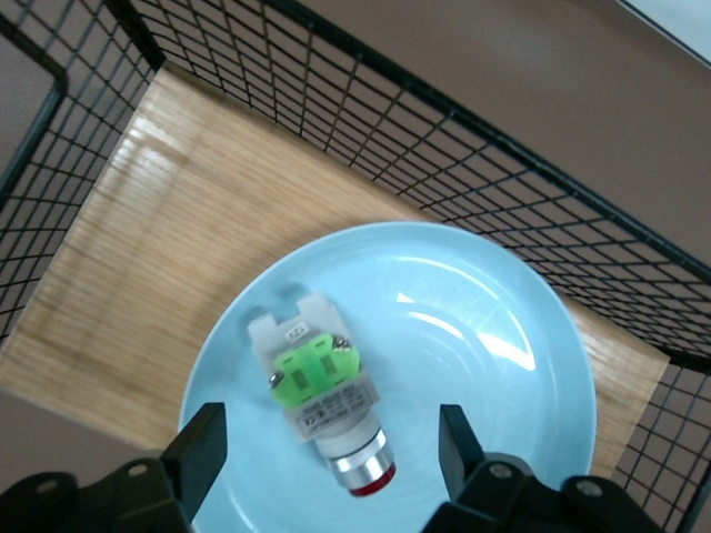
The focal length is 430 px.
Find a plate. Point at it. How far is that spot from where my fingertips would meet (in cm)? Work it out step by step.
Where the fingertips would meet: pixel (332, 434), depth ≈ 16.4 cm
Plate: pixel (452, 322), depth ≈ 20.2 cm
Forward = object depth − fingertip depth = 20.2 − 16.4 = 3.8 cm
Right of the fingertips ≈ 5.4 cm
Down from the fingertips ≈ -3.8 cm
Straight-line distance = √(forward² + right² + down²) = √(3.8² + 5.4² + (-3.8)²) = 7.6 cm
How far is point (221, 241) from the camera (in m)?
0.187
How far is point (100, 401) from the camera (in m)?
0.183
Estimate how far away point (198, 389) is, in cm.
17.2
